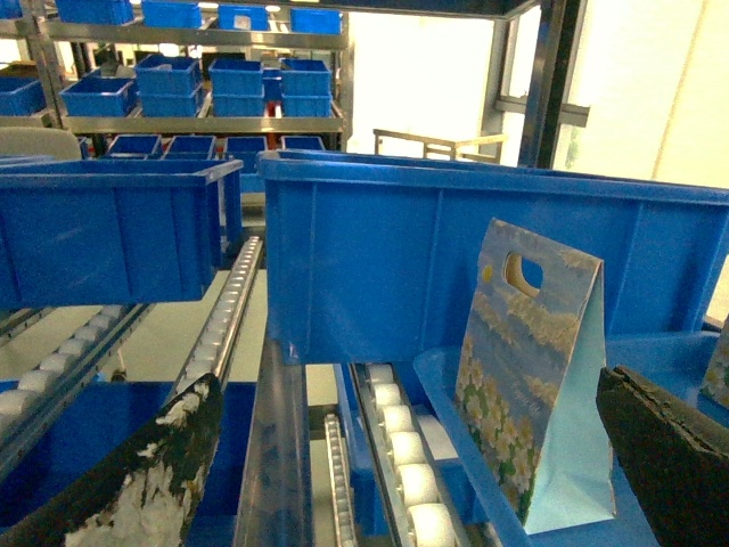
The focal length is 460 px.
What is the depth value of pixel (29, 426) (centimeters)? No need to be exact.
Approximately 38 centimeters

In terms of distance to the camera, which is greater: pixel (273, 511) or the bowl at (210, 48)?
Not in frame

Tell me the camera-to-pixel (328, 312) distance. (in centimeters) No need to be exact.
Approximately 39 centimeters

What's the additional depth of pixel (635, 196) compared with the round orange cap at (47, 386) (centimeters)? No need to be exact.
Not found

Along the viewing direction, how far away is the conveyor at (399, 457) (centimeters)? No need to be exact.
Approximately 32 centimeters

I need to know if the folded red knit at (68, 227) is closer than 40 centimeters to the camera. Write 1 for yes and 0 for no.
No folded red knit in view

